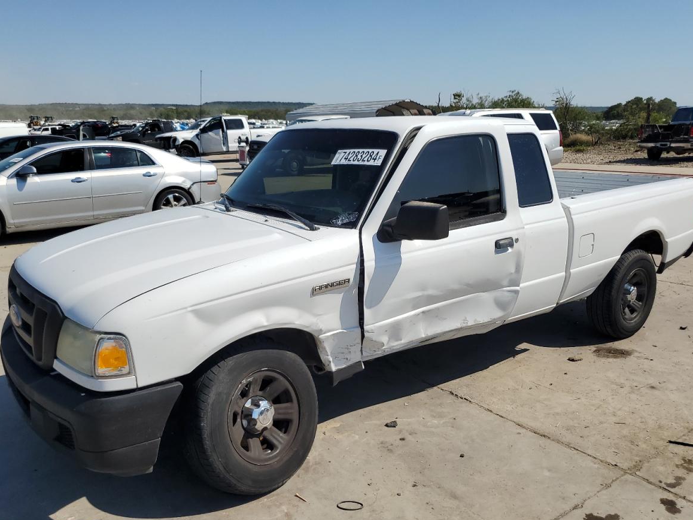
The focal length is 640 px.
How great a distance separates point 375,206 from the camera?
3.65 metres

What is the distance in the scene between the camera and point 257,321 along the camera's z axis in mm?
3143

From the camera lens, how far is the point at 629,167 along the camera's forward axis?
21.0 metres

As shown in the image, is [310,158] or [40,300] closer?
[40,300]

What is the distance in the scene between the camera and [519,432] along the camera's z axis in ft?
13.2

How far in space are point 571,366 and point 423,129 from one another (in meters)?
2.41

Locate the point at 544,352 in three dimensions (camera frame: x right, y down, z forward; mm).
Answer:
(1685, 788, 5397)

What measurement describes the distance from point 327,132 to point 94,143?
715cm

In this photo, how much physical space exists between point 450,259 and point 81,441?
7.49ft

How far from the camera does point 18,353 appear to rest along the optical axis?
3390 millimetres

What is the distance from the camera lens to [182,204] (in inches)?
431

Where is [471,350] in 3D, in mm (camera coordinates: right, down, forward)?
(1060, 773, 5398)

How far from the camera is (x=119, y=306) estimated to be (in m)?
2.83

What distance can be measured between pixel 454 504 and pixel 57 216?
847 cm

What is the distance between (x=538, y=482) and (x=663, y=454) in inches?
35.0

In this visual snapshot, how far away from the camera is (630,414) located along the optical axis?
4.27 metres

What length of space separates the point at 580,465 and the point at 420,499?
1.02 meters

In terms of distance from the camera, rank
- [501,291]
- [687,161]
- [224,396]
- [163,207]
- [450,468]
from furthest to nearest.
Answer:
[687,161], [163,207], [501,291], [450,468], [224,396]

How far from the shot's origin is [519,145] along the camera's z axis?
14.9 feet

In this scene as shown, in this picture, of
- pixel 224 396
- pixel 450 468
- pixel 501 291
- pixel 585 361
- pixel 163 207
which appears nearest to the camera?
pixel 224 396

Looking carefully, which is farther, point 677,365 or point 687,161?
point 687,161

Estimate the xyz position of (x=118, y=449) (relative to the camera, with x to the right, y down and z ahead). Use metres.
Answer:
(-1.02, 0.85, 2.82)

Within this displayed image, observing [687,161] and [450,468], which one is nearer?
[450,468]
